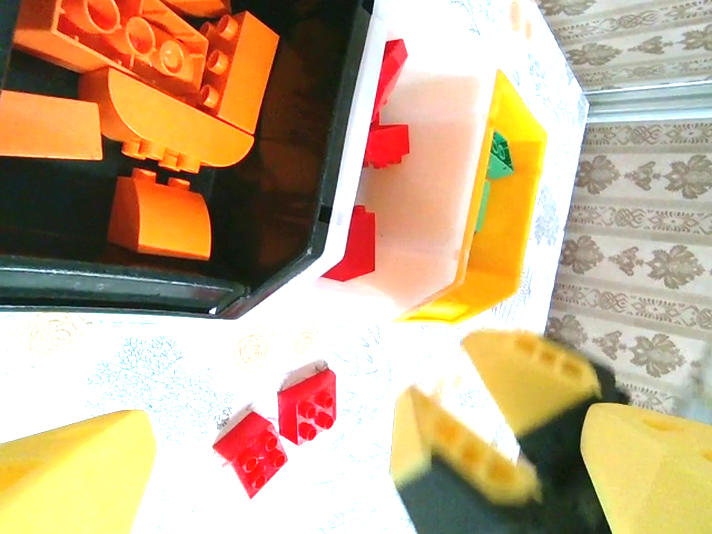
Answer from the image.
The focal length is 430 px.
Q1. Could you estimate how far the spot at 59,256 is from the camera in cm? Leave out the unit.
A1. 14.0

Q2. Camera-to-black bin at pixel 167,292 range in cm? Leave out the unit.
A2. 17.1

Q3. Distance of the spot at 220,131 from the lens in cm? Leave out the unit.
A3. 18.3

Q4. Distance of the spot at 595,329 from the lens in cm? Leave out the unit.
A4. 72.4

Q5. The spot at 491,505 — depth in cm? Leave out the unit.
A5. 14.4

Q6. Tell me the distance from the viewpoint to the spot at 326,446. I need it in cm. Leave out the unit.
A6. 32.9

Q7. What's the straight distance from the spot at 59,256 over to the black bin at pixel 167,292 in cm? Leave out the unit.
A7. 4.0

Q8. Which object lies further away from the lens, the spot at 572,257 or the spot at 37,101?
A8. spot at 572,257

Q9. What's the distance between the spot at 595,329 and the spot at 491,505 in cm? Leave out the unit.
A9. 67.9

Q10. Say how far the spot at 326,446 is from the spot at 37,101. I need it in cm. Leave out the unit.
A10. 28.1

